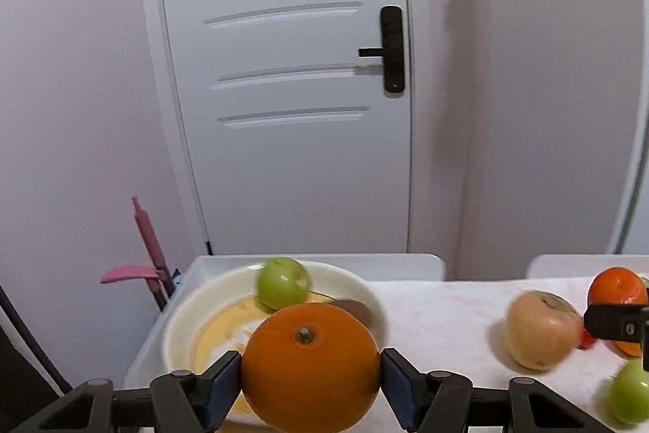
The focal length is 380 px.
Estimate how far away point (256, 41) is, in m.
1.012
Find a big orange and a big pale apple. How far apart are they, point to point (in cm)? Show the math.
Big orange: at (311, 369), depth ≈ 12.5 cm
Big pale apple: at (541, 337), depth ≈ 26.4 cm
Difference in the image plane ≈ 18.4 cm
Depth difference = 26.4 - 12.5 = 13.9 cm
Straight-line distance = √(difference in the image plane² + depth difference²) = √(18.4² + 13.9²) = 23.1 cm
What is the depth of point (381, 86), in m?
1.060
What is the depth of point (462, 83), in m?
1.018
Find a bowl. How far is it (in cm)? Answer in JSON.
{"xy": [179, 326], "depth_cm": 33.6}
